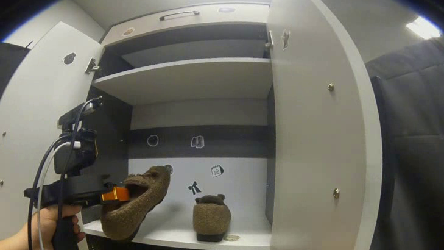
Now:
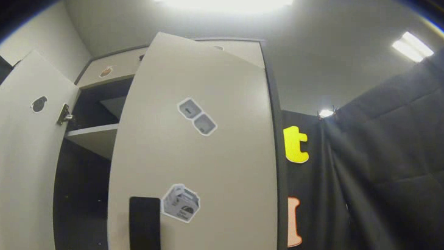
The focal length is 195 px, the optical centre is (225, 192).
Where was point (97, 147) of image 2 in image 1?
[120, 94]
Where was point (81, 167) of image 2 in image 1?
[105, 110]
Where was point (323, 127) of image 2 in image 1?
hidden
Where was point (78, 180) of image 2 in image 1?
[103, 123]
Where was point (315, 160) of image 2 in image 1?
hidden
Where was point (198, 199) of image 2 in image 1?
moved
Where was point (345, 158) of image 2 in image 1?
hidden
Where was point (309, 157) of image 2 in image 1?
hidden
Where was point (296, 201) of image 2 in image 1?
hidden
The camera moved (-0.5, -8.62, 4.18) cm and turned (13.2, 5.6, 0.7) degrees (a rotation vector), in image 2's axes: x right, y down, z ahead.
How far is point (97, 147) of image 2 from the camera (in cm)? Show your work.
In image 1: (120, 94)
Lens distortion: too large to triangulate
Estimated depth ≈ 47.5 cm
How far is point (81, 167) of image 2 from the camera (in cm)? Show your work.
In image 1: (105, 110)
Lens distortion: too large to triangulate
Estimated depth ≈ 44.6 cm
